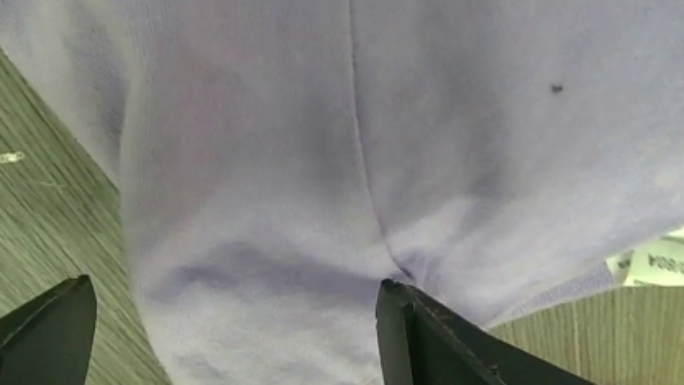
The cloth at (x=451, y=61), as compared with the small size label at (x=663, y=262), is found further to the left in the image.
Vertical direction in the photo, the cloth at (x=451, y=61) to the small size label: down.
